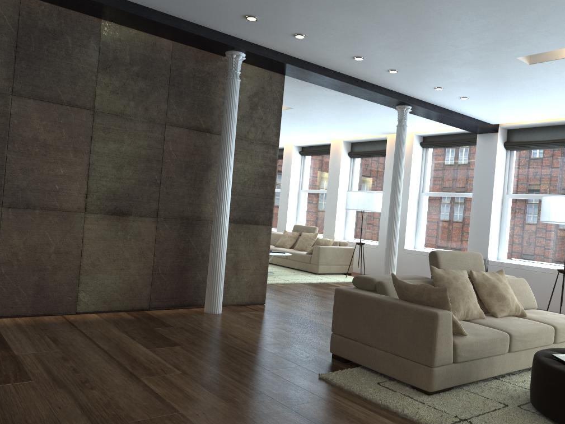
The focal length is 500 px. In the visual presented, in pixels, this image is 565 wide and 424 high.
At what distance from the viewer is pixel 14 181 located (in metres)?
4.47

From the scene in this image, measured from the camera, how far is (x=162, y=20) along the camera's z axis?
15.7 ft

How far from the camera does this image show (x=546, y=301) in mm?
7791

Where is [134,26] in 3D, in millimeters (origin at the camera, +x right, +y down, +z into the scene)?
(-1477, -1852, 4960)

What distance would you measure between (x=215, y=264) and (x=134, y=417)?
9.34ft

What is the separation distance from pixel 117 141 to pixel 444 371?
3.69 m

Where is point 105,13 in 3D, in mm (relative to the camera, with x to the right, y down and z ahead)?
(-1664, -1869, 4668)

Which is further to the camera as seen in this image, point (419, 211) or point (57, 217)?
point (419, 211)

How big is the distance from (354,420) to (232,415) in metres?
0.70

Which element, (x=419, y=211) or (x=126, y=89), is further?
(x=419, y=211)

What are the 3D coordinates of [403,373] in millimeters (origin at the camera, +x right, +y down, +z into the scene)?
(852, 1141, 3500)

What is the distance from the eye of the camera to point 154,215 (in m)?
5.30

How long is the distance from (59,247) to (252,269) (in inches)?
89.3

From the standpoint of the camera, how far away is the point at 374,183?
37.0 ft

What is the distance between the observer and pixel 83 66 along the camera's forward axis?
479cm

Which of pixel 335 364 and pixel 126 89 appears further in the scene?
pixel 126 89

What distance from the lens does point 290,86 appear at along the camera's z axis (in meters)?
7.15

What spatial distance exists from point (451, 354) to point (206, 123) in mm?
3586

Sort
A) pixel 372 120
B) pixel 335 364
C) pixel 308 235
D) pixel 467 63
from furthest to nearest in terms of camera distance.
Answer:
pixel 308 235 → pixel 372 120 → pixel 467 63 → pixel 335 364

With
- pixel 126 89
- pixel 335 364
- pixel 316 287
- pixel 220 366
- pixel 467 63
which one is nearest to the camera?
pixel 220 366

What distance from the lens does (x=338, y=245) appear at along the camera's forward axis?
34.2 ft

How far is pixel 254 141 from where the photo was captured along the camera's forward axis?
6040 mm

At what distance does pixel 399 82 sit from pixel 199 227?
10.5 ft
